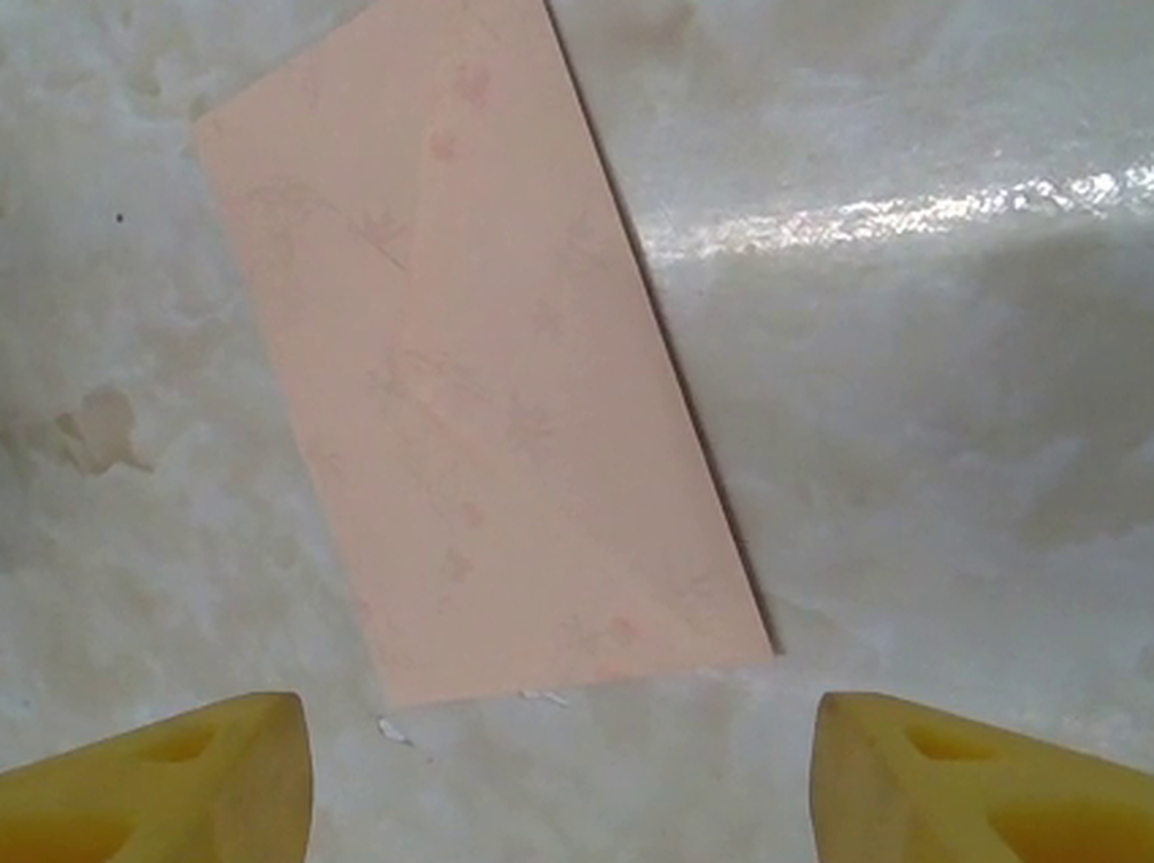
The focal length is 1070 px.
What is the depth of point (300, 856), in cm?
9.1
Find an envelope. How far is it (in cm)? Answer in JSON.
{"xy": [495, 438], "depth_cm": 24.3}
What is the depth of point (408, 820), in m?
0.287
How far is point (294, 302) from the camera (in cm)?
27.0
